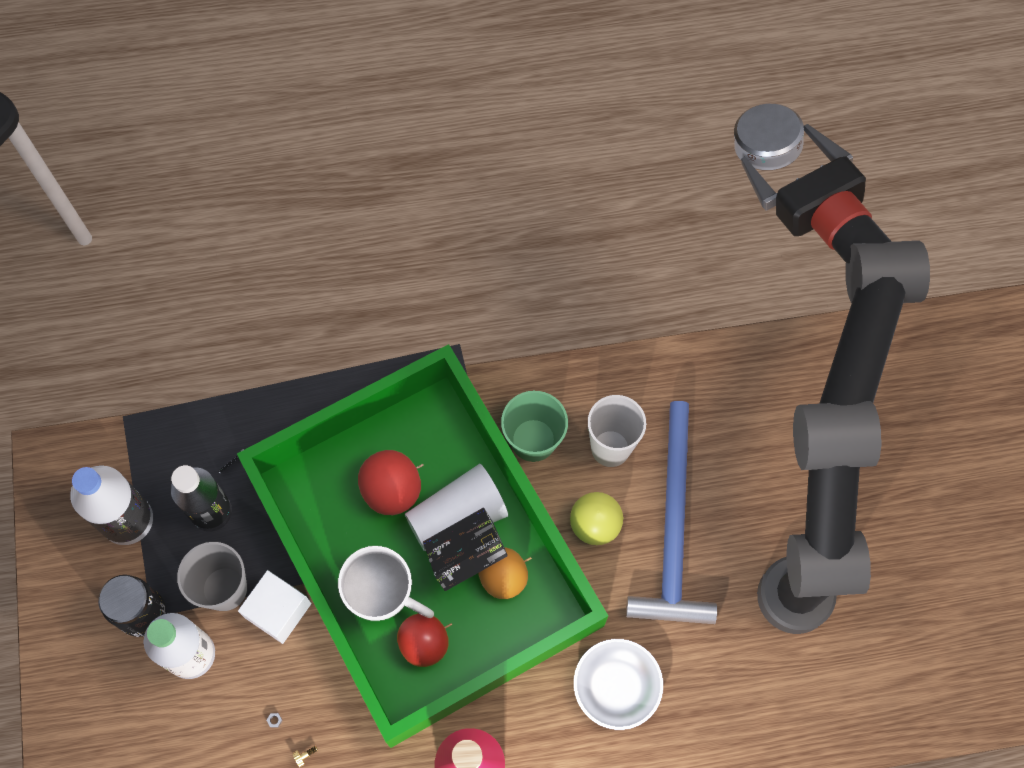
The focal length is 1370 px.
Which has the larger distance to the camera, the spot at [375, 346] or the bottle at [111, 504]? The spot at [375, 346].
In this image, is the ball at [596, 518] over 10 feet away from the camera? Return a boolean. False
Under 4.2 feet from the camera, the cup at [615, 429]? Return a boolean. False
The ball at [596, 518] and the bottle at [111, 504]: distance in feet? Around 1.9 feet.
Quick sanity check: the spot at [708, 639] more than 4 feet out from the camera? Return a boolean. True
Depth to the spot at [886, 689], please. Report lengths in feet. Around 5.5 feet.
